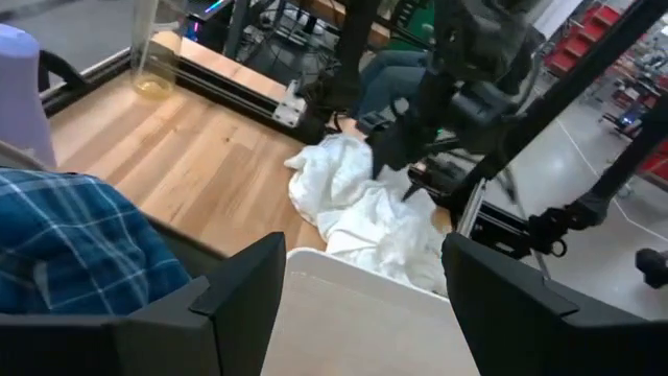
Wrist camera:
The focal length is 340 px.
Prompt: what's the forward distance to the plaid cloth at (72,245) from the fingertips along the gripper's pointing direction
[millimeters] Leave out the unit.
Response: 54

Prompt: I need to center on the plaid cloth at (72,245). Shift left or right?
Response: left

